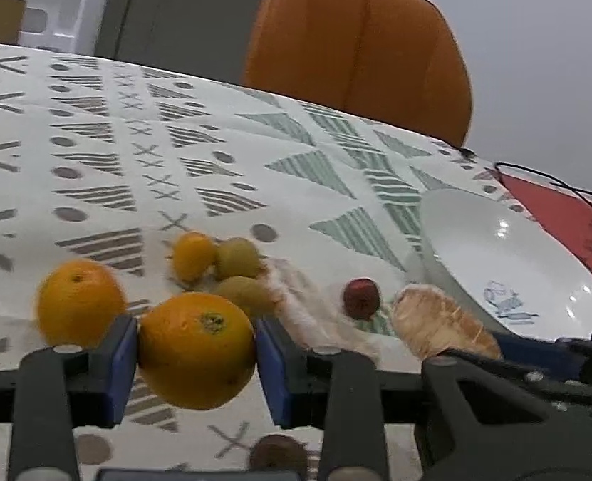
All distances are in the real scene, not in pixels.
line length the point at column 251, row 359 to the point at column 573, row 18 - 1.233 meters
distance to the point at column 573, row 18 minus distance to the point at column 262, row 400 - 0.788 meters
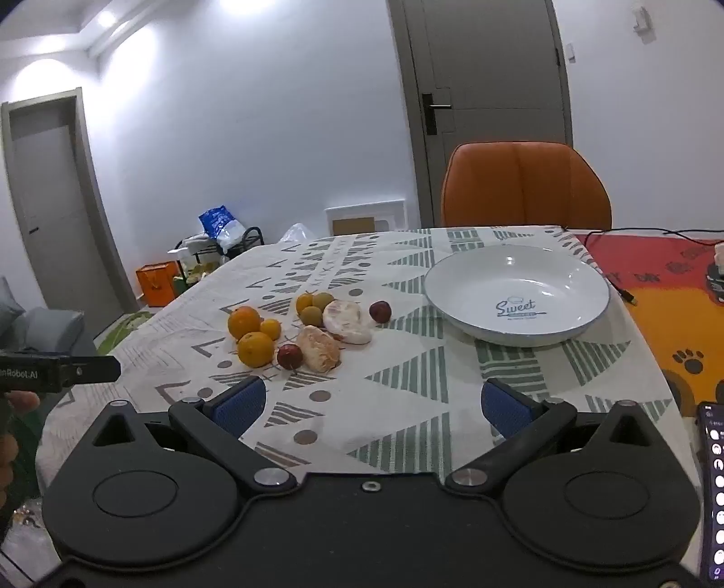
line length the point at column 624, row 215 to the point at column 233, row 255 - 2.151 meters
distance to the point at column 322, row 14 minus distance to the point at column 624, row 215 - 0.307 meters
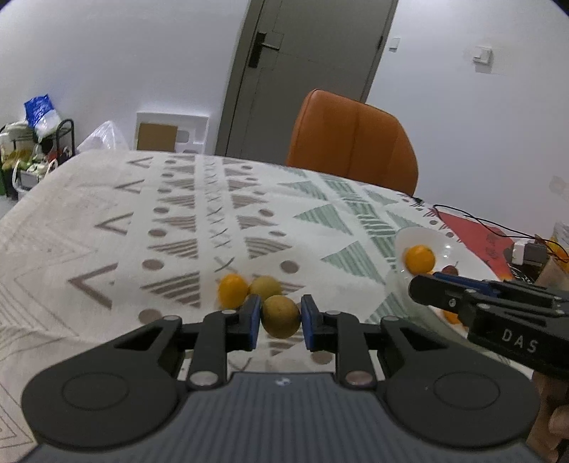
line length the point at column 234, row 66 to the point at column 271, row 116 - 0.393 meters
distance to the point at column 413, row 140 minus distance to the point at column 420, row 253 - 0.886 meters
